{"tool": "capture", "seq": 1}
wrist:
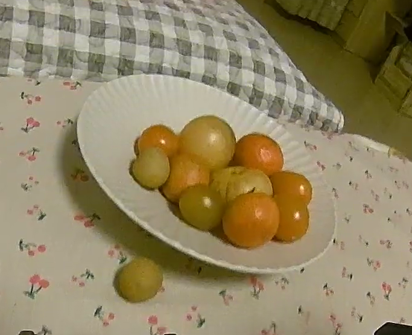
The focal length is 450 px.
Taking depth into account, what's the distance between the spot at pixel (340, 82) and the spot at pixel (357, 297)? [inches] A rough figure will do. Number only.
67
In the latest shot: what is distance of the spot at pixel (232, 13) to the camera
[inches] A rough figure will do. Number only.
22
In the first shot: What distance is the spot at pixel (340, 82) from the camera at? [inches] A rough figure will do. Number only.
76
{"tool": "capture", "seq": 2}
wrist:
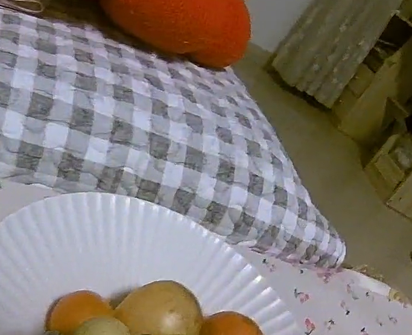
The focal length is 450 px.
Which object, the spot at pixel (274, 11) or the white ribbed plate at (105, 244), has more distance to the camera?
spot at pixel (274, 11)
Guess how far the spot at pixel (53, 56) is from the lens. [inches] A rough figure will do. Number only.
13
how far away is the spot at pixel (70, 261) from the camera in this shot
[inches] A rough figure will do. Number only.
9
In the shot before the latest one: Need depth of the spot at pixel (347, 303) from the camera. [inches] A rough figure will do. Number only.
14
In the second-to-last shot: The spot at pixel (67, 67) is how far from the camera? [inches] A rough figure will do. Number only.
16
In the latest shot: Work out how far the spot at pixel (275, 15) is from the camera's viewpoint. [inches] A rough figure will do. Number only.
92
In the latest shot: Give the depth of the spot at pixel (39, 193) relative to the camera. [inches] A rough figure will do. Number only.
11
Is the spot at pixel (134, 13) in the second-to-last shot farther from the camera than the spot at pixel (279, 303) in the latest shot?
yes
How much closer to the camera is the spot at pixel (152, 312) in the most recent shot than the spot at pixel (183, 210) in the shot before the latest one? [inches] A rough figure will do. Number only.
4
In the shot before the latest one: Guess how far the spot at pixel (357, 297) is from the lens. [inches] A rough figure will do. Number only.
14
